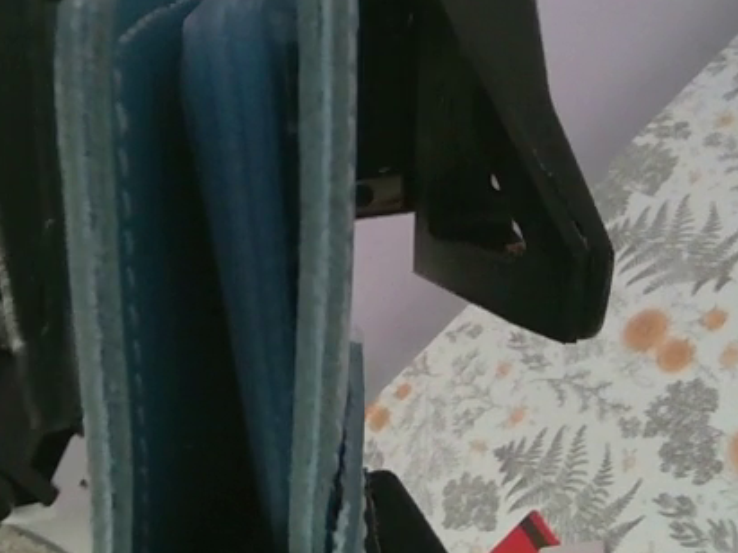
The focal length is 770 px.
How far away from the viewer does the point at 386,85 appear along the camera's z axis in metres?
0.16

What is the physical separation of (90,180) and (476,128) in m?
0.09

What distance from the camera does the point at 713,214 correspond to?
665mm

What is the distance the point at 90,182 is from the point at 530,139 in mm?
79

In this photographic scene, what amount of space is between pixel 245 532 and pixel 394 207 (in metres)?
0.12

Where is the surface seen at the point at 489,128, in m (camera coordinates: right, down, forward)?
(0.021, -0.026, 0.135)

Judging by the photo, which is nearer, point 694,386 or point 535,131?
point 535,131

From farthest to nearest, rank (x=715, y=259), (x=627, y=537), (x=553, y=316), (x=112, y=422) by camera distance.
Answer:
1. (x=715, y=259)
2. (x=627, y=537)
3. (x=553, y=316)
4. (x=112, y=422)

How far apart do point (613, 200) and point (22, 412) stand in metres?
0.57

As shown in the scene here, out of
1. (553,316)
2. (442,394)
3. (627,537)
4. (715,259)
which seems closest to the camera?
(553,316)

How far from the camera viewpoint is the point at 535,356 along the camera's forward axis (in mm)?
718

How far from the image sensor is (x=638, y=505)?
55.9 centimetres

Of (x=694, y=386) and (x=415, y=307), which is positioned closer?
(x=694, y=386)

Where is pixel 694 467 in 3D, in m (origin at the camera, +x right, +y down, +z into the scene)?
(0.218, 0.128, 0.544)

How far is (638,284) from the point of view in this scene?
0.68 metres

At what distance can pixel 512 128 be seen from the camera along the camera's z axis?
123 mm

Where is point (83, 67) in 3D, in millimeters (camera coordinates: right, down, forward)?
(-22, -16, 58)

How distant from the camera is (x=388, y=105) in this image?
0.17 meters

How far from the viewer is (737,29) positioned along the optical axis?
0.83 meters

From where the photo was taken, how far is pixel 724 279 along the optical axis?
2.027 ft

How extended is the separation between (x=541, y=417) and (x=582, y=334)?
57.5 cm

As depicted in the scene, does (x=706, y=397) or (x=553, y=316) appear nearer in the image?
(x=553, y=316)

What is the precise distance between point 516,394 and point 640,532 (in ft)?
0.61
